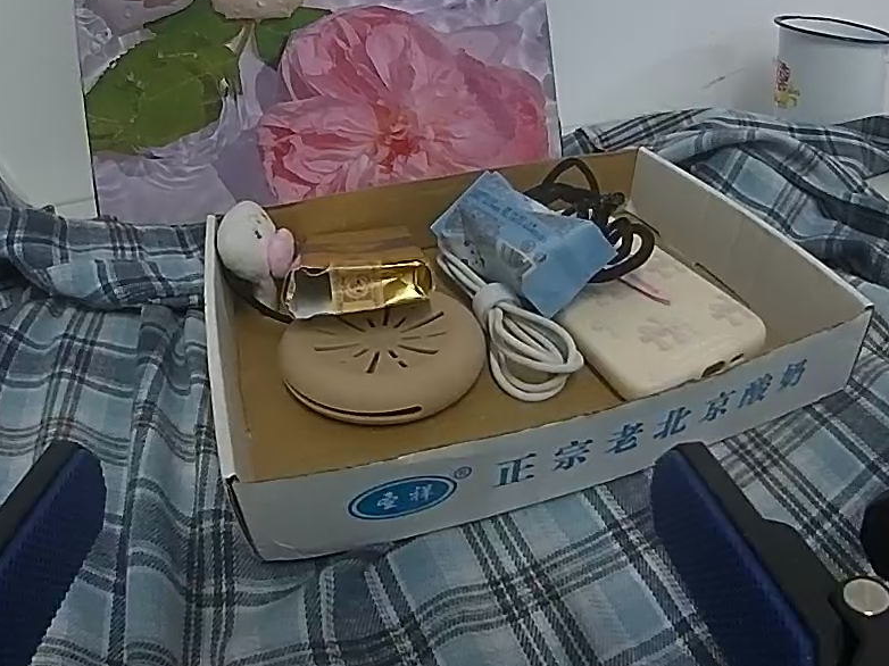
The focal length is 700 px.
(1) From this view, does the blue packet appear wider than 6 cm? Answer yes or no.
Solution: no
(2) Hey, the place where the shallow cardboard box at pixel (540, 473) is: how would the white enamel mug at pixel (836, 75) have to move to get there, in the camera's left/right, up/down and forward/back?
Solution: 29.5 cm left, 20.0 cm down, 23.1 cm back
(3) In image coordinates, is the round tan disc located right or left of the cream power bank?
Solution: left
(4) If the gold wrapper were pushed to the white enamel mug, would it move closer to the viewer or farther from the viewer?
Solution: farther
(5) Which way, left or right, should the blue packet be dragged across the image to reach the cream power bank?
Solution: right
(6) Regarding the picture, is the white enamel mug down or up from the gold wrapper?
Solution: up
